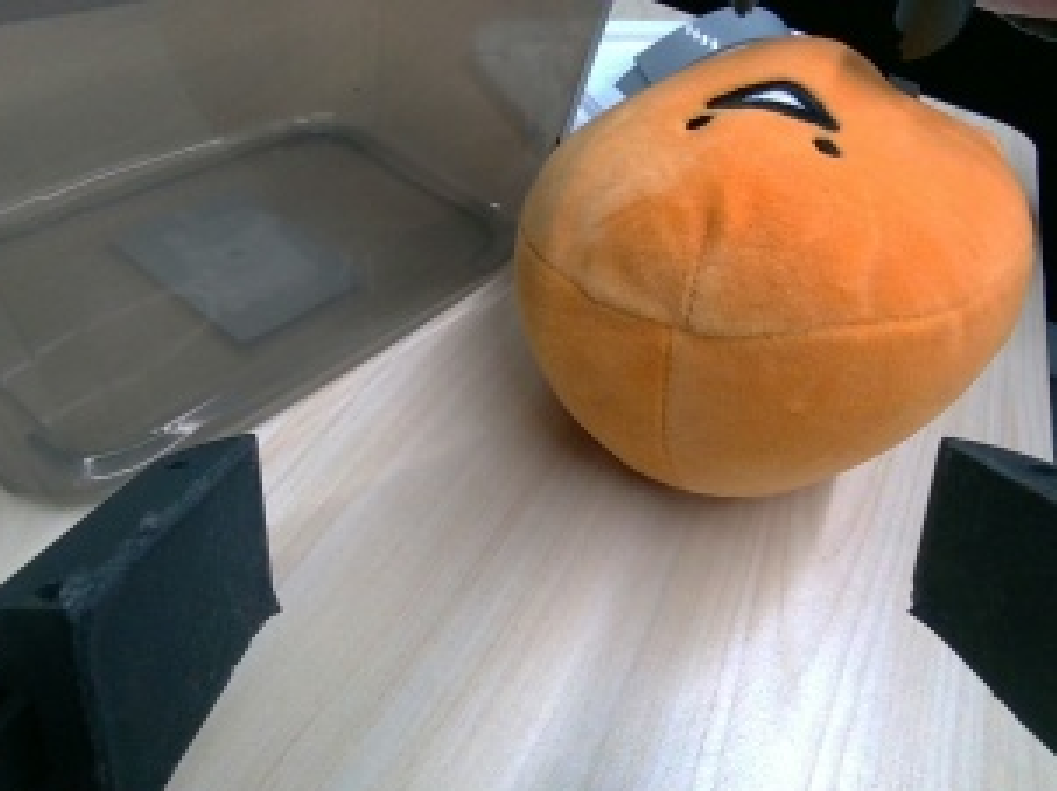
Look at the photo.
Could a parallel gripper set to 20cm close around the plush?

Yes.

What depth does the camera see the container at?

14.6cm.

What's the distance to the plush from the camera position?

It's about 14.5cm away.

